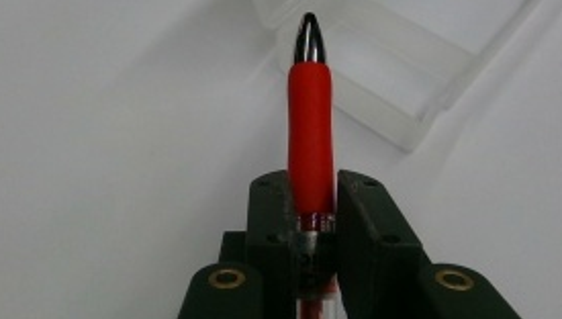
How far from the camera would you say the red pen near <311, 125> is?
96 mm
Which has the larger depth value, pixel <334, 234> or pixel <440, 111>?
pixel <440, 111>
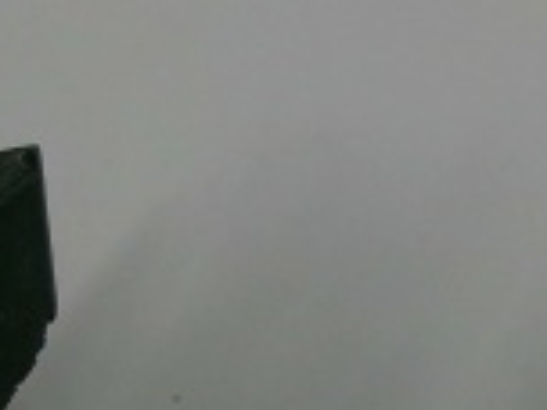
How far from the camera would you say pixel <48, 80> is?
206 mm
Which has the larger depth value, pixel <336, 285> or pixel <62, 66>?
pixel <62, 66>
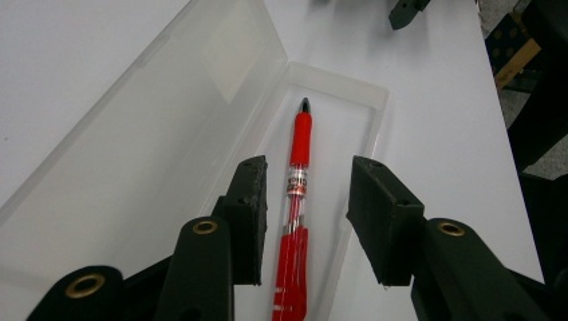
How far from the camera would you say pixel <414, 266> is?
75 mm
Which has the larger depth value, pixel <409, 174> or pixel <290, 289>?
pixel <409, 174>
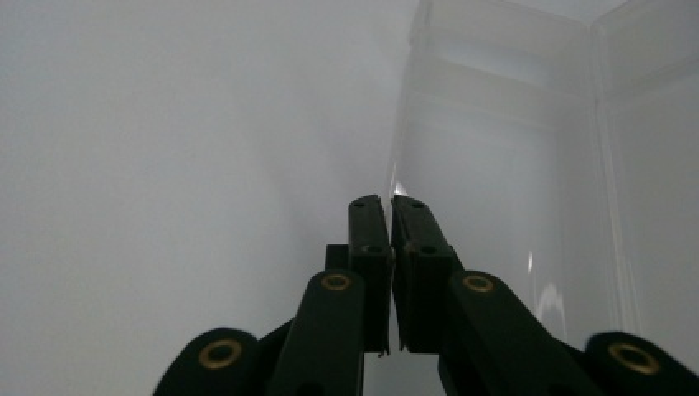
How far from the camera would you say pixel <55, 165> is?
128 mm
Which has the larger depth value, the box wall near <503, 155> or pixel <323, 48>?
pixel <323, 48>
